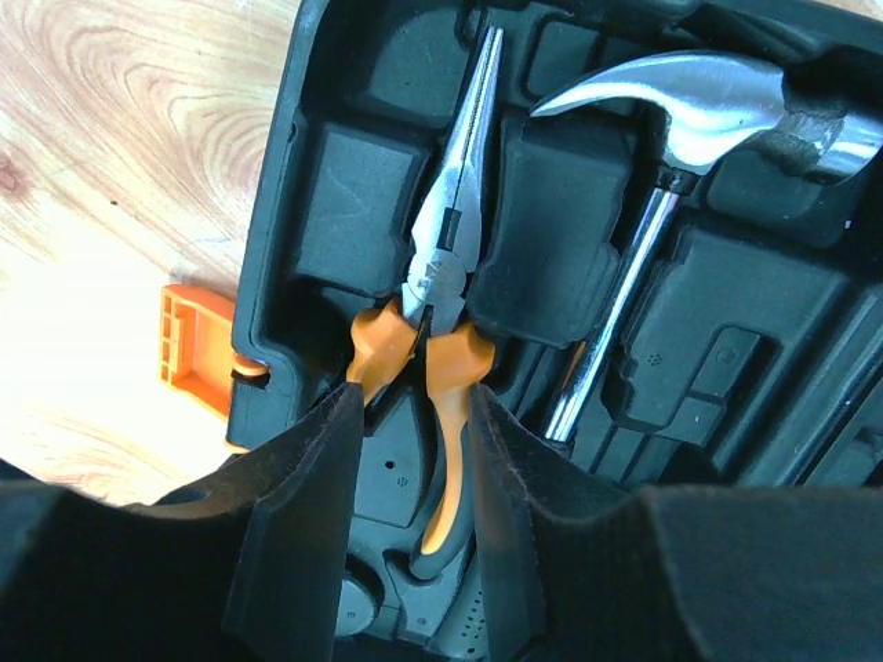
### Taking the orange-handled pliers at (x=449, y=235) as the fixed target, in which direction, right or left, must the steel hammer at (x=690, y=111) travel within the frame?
Left

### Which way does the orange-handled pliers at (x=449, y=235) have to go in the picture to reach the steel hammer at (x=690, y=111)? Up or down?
Up

